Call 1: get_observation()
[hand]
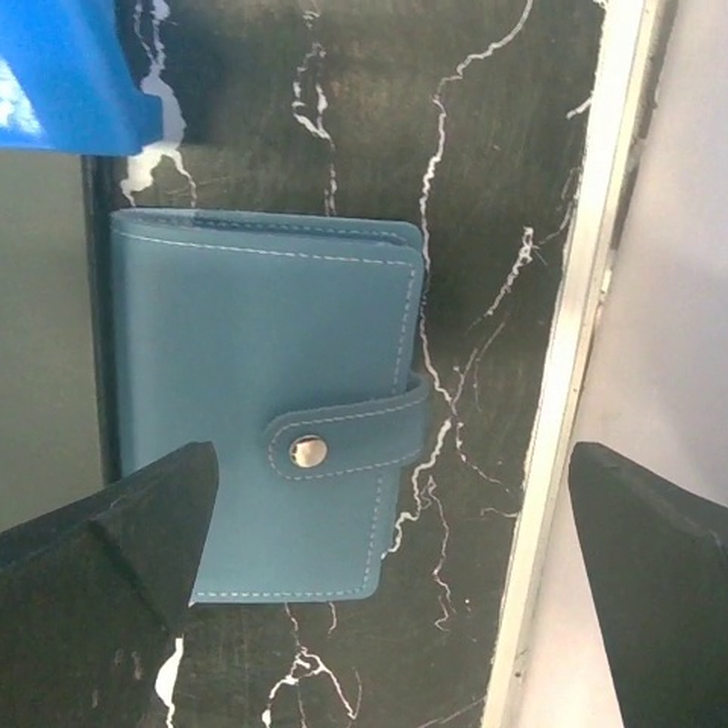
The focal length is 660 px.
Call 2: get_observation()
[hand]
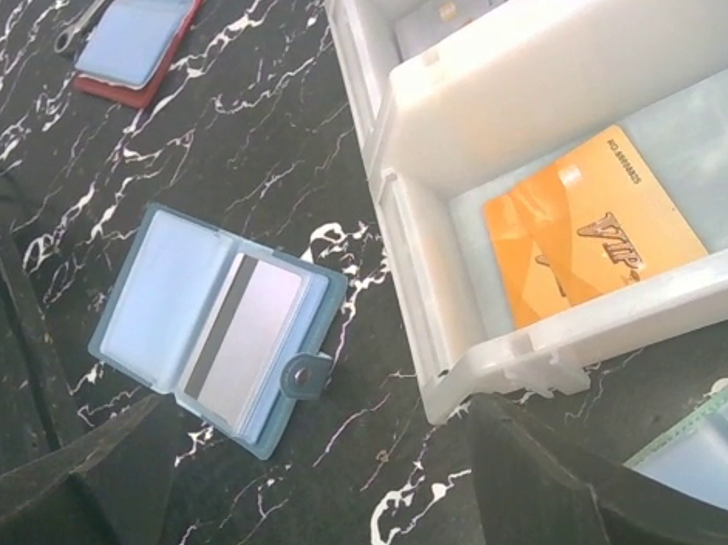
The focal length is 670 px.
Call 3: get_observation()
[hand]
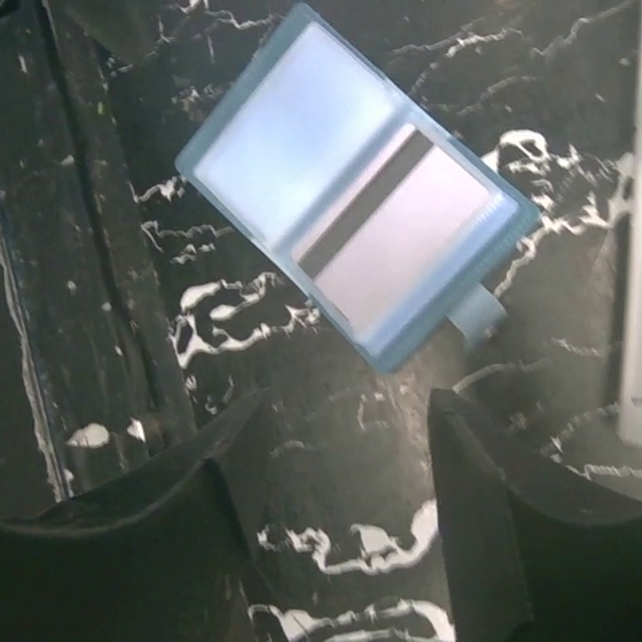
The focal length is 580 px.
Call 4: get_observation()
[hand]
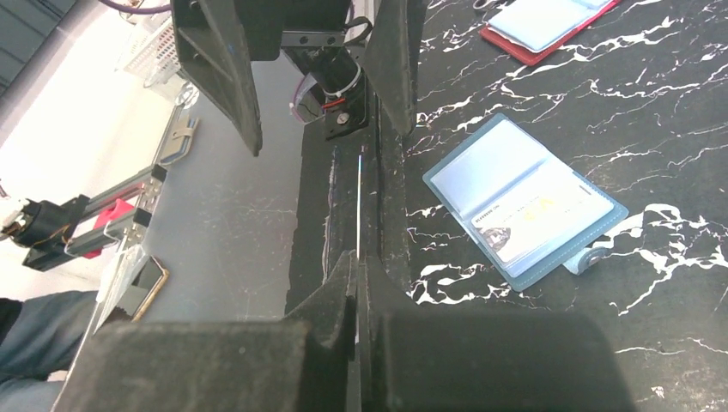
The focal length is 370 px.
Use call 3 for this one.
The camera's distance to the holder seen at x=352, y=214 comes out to 28 cm.
